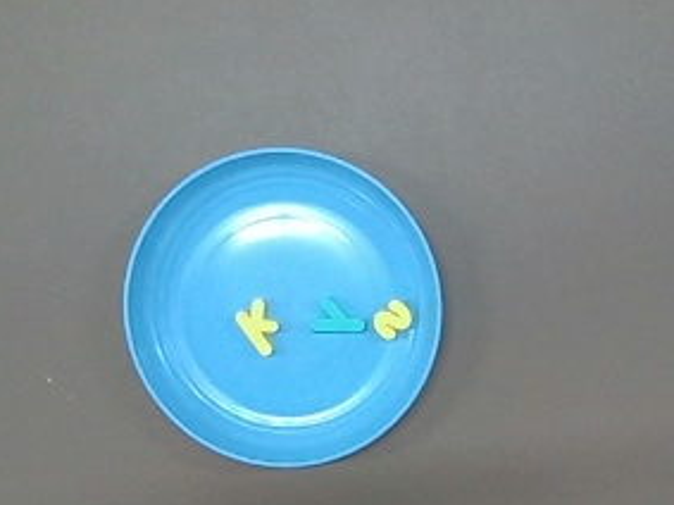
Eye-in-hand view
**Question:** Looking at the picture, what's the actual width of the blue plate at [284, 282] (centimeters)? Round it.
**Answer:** 20 centimeters

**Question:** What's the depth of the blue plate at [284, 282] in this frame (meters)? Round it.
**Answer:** 0.59 meters

